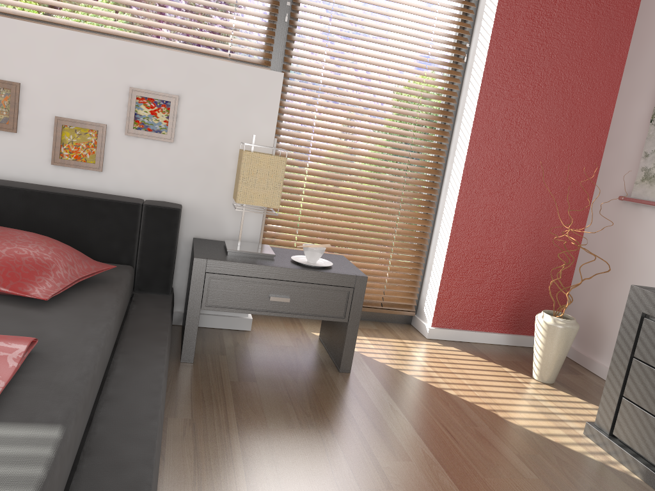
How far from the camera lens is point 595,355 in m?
2.96

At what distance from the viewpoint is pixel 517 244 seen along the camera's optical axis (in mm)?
3074

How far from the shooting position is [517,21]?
111 inches

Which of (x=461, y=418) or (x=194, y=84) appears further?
(x=194, y=84)

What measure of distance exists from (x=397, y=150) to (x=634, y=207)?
1.21 metres

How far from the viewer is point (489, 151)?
9.59 feet

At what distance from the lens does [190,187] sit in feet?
8.27

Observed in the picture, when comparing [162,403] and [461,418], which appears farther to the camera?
[461,418]

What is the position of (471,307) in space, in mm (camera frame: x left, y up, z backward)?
(-782, -339, -3088)

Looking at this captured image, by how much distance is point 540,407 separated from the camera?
237 cm

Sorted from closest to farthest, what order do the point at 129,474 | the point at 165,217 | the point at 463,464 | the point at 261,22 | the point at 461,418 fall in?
1. the point at 129,474
2. the point at 463,464
3. the point at 461,418
4. the point at 165,217
5. the point at 261,22

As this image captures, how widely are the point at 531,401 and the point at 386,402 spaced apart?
0.69 m

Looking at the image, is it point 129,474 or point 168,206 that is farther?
point 168,206

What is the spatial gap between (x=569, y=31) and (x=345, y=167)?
1330mm

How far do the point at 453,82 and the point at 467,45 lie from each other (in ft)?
0.66

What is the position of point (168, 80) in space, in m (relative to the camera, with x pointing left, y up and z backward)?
(0.68, 0.70, -2.41)

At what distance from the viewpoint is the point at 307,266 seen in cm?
233

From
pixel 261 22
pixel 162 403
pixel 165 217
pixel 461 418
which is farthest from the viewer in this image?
pixel 261 22

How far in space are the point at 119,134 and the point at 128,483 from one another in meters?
1.65

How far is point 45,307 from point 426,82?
211cm

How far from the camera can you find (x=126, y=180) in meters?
2.45

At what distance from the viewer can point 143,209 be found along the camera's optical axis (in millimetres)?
2316

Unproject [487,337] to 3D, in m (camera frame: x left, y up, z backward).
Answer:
(-0.88, -0.51, -3.13)
